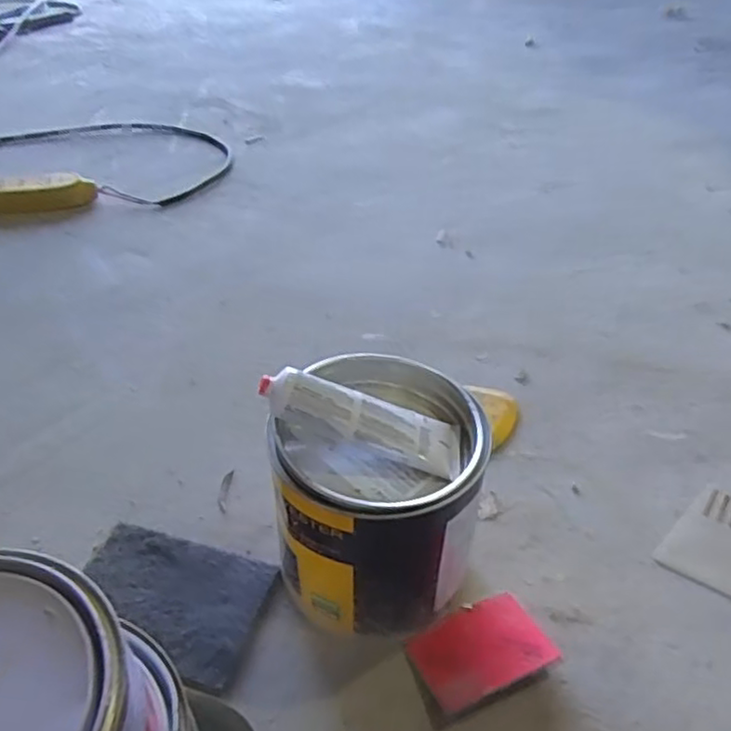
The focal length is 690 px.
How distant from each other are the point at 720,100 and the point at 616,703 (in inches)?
51.47

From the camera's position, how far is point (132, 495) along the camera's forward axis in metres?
0.61

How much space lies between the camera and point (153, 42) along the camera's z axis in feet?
5.21

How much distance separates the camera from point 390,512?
0.42 m

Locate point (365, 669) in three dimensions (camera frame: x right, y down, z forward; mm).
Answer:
(-1, 227, 495)

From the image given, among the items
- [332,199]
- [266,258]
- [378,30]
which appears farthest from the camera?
[378,30]

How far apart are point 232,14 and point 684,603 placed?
5.586 ft

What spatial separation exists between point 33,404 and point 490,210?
679 millimetres

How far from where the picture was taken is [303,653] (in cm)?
49.9

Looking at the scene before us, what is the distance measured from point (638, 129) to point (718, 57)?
0.51 meters

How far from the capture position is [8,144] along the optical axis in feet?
3.70

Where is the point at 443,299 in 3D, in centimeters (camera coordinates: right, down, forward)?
(9.4, -7.7, 84.4)

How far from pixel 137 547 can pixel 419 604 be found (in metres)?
0.24

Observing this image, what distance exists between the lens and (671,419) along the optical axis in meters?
0.70

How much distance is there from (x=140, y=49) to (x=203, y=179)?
633mm

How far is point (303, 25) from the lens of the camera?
5.639 ft

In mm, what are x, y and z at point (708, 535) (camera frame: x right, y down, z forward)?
(296, 148, 584)

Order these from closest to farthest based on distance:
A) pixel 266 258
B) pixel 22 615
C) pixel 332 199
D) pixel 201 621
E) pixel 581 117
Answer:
pixel 22 615 → pixel 201 621 → pixel 266 258 → pixel 332 199 → pixel 581 117

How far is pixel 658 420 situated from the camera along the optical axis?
0.70 metres

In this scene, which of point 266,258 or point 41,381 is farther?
point 266,258

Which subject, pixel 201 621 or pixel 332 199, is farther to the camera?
pixel 332 199

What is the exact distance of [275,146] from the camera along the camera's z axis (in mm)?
1194

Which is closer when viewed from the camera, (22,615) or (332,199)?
(22,615)
